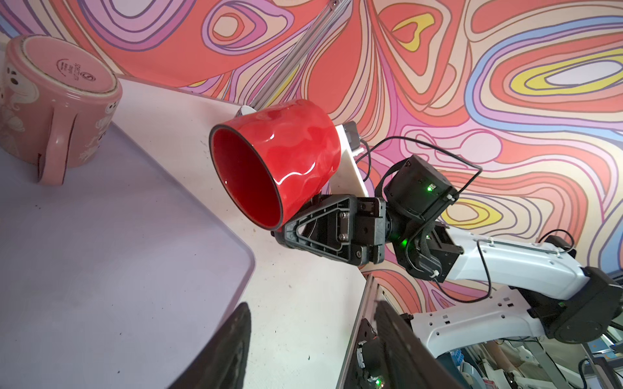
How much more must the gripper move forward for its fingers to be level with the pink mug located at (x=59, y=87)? 7.1 in
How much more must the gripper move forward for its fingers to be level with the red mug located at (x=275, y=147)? 3.4 in
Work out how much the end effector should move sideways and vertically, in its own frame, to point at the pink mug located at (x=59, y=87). left by 9.9 in, then up by 3.0 in
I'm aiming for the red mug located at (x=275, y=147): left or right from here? left
